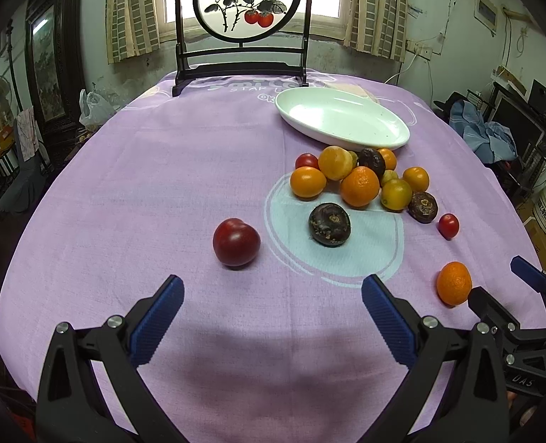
the surface at x=373, y=69 camera range: 918 mm
the surface at x=331, y=129 distance to camera: 336 mm
the surface at x=324, y=230 depth from viewpoint: 192 mm
distance from the surface at x=324, y=230 to the surface at x=297, y=325: 86 mm
